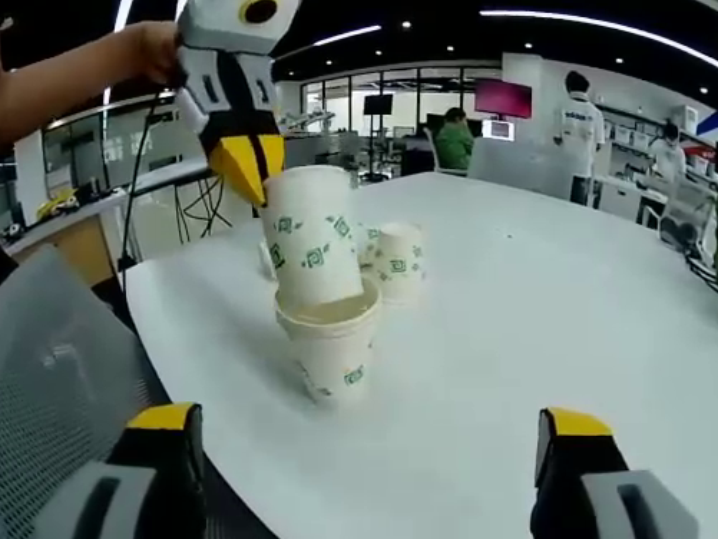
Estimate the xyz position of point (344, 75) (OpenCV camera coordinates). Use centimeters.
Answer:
(-30.7, -379.6, 503.7)

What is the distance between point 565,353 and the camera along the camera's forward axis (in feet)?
0.85

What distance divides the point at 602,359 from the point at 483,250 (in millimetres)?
296

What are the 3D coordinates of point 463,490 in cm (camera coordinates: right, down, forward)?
(6.8, 14.8, 15.3)

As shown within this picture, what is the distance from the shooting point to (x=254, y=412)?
8.57 inches

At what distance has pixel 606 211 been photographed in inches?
74.48

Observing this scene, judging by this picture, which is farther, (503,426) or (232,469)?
(503,426)

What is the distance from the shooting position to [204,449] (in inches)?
7.05

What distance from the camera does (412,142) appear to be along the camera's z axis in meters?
4.20

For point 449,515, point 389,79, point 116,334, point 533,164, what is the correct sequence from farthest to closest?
point 389,79
point 533,164
point 116,334
point 449,515

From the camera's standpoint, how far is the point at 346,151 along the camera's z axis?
15.899 ft

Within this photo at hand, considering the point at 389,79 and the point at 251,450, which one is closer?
the point at 251,450

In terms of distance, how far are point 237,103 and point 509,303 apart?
1.200 feet

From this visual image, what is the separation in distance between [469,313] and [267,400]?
0.24m

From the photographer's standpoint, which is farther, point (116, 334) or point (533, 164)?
point (533, 164)

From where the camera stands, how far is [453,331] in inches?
12.19

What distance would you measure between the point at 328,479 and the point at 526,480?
13.9 centimetres

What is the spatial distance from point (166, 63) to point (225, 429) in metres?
0.30

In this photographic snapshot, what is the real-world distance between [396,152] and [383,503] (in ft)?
16.23

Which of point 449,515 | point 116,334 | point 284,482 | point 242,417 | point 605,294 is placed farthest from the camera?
point 605,294

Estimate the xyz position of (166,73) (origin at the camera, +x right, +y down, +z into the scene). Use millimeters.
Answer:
(-163, -163, 175)

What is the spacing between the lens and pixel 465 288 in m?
0.39

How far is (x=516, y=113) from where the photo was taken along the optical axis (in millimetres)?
2405
